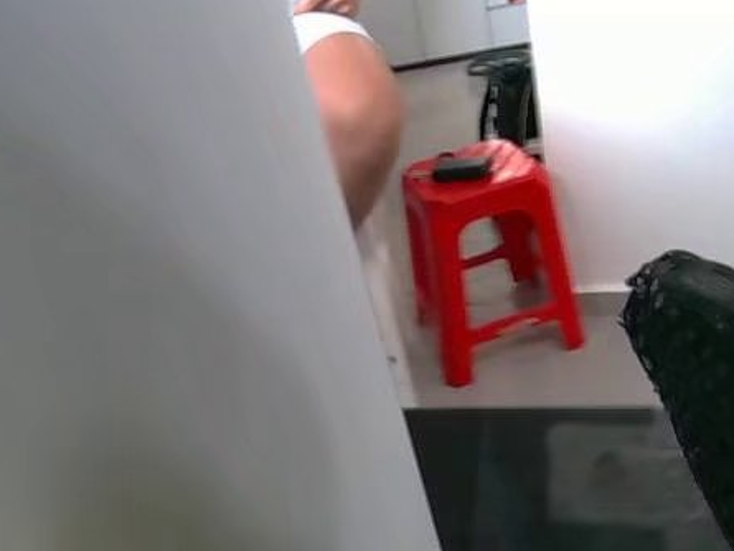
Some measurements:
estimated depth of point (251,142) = 5.9 centimetres
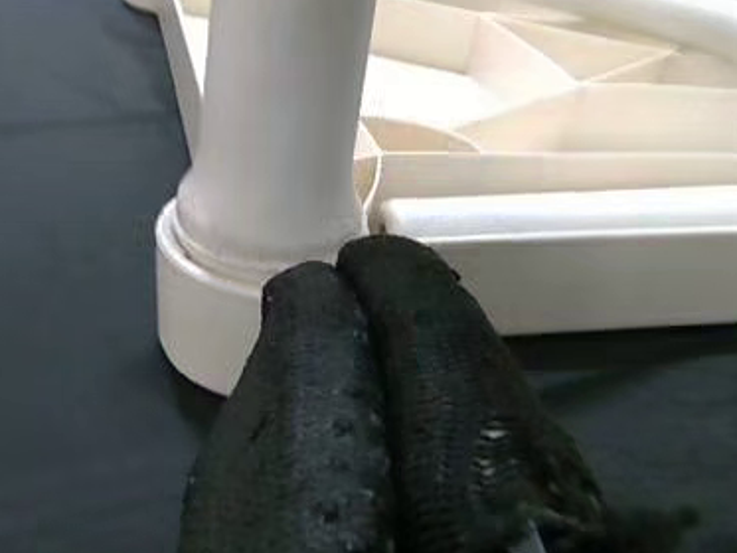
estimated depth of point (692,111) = 32.8 centimetres
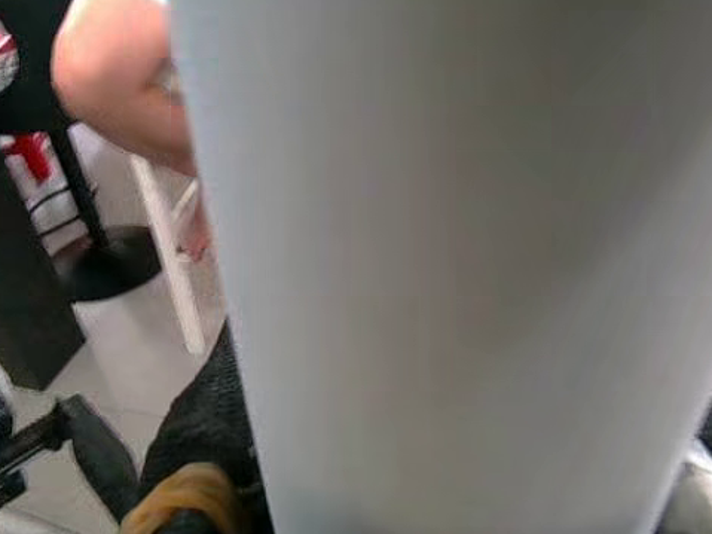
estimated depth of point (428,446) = 6.4 centimetres
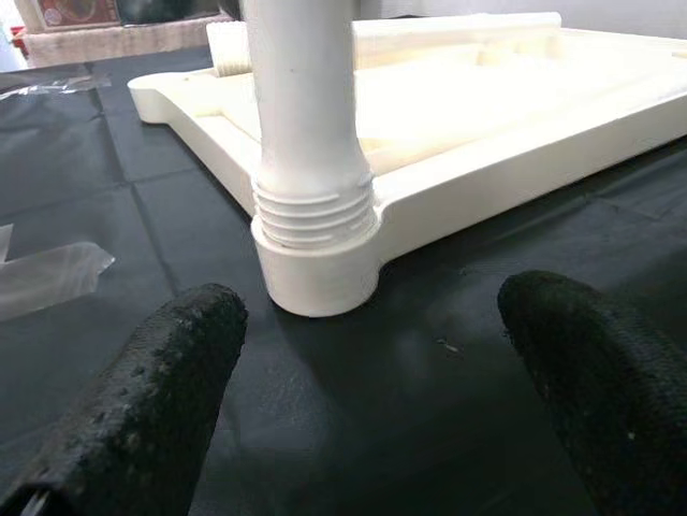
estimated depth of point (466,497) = 13.0 centimetres
